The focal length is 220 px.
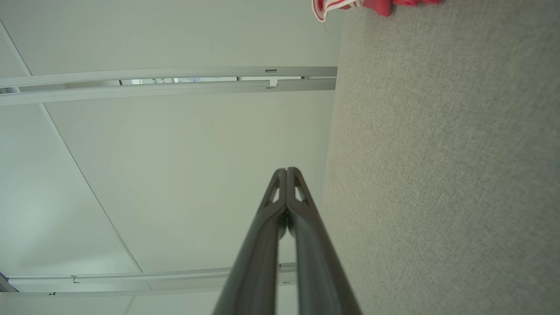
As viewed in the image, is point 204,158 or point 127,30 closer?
point 127,30

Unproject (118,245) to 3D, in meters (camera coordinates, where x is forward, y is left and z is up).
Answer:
(1.073, 0.808, -0.454)

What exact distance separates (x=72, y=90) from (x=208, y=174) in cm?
51.7

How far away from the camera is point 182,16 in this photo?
601mm

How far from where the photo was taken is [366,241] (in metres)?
0.287

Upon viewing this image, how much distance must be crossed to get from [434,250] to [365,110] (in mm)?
170

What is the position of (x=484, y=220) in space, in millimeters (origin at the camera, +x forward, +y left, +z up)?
(133, -131, -42)

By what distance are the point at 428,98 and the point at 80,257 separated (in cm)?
161.1

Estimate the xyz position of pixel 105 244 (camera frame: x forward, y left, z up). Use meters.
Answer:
(1.067, 0.873, -0.452)

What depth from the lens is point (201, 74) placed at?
67.9 cm

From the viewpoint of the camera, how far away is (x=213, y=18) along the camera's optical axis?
0.610 meters

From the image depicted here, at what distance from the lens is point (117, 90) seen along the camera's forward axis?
0.682m

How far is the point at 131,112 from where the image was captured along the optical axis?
72.8cm

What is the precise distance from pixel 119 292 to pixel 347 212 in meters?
1.594

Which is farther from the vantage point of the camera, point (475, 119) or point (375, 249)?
point (375, 249)

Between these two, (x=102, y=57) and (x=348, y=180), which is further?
(x=102, y=57)

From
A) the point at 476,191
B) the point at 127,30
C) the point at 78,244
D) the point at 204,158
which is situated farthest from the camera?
the point at 78,244

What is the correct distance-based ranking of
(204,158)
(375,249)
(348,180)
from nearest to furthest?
(375,249) → (348,180) → (204,158)

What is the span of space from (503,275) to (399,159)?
11.2 cm

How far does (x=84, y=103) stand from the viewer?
70.1 cm

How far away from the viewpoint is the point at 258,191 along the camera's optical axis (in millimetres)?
939

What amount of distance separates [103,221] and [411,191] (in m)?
1.248

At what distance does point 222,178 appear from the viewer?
0.892 m
